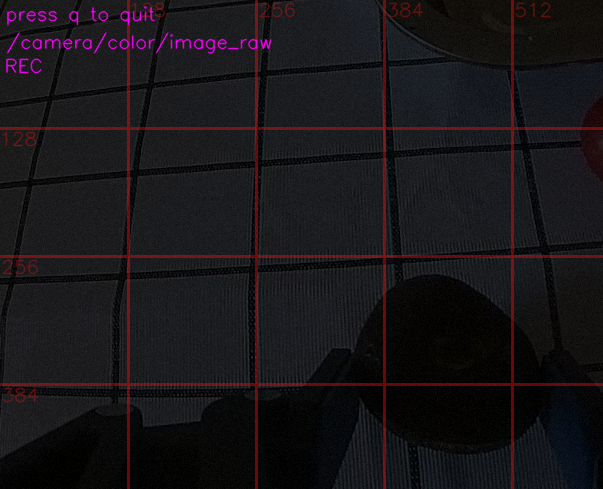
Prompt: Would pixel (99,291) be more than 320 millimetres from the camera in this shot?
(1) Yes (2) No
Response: (2)

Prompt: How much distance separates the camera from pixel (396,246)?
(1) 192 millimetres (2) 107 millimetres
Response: (1)

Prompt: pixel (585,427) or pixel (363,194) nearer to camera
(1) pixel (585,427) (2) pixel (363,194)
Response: (1)

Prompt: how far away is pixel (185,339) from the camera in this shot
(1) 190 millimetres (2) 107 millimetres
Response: (1)

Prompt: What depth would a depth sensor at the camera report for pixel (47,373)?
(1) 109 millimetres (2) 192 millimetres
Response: (2)

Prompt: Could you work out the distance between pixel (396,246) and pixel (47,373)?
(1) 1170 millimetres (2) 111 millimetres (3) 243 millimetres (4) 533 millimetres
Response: (2)

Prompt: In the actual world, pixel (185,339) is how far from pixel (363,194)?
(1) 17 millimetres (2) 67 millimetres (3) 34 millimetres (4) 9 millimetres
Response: (2)

